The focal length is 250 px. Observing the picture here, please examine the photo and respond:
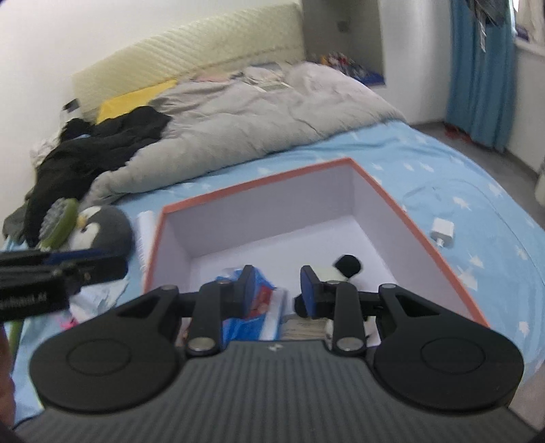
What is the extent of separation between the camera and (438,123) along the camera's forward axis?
1.809m

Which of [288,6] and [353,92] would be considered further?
[288,6]

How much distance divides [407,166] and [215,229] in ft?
1.477

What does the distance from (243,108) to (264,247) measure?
562 millimetres

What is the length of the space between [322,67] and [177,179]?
35.17 inches

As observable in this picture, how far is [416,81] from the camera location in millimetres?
1523

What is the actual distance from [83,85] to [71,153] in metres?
1.461

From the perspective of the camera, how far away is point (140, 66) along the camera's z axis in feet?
4.733

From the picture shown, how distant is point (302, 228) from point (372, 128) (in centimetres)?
45.4

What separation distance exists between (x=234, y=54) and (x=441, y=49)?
162.2 cm

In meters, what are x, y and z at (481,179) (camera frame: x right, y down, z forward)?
(0.484, -0.075, 0.452)

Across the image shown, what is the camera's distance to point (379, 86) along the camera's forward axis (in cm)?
151.1

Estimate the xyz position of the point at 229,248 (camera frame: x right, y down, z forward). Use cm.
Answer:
(-8.4, 6.6, 43.7)

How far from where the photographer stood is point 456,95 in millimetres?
1568

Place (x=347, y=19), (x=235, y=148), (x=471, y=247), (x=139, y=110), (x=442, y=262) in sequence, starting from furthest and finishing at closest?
(x=347, y=19) → (x=139, y=110) → (x=235, y=148) → (x=471, y=247) → (x=442, y=262)

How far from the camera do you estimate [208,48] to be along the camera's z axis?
149.5 cm

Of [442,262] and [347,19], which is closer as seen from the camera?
[442,262]

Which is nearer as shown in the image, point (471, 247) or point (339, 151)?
point (471, 247)

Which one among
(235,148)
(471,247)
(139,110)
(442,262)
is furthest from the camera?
(139,110)

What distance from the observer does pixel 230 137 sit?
0.609 meters

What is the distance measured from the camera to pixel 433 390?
35mm

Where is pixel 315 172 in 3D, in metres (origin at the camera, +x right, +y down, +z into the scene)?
(0.059, -0.059, 0.385)

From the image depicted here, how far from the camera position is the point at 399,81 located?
1510 millimetres
